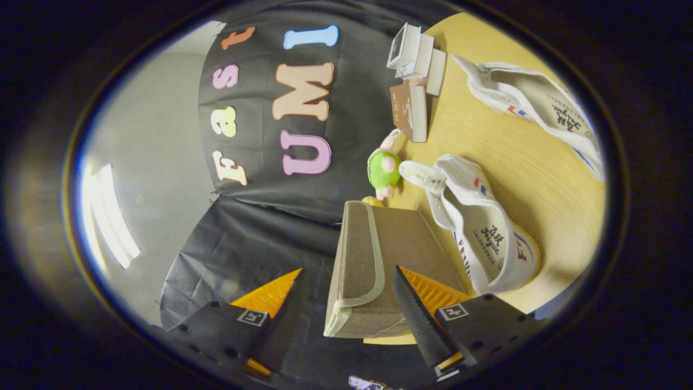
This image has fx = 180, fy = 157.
Question: Which of pixel 381,103 and pixel 481,182 is at the front, depth-wise? Return JSON.
Answer: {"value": "pixel 481,182"}

Question: Which is nearer to us in this shot, pixel 255,129 or pixel 361,246? Return JSON.
Answer: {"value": "pixel 361,246"}

Question: I'm wondering how far pixel 342,191 is from pixel 361,246. In cm, please. No need to be exact. Return JSON.
Answer: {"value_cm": 93}

Question: What's the camera's distance to pixel 302,242? In cm, please. No need to be exact. Return JSON.
Answer: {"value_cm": 105}

Question: Where along the depth axis is pixel 248,173, counting from the camera? In cm, please. No need to be exact. Return JSON.
Answer: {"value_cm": 110}

Question: Report the depth value at pixel 342,191. In cm, please. No need to be exact. Return JSON.
Answer: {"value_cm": 113}

Question: Based on this photo, what's the distance between pixel 302,242 and pixel 481,182? In cm, please. No need to be exact. Return JSON.
Answer: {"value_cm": 106}

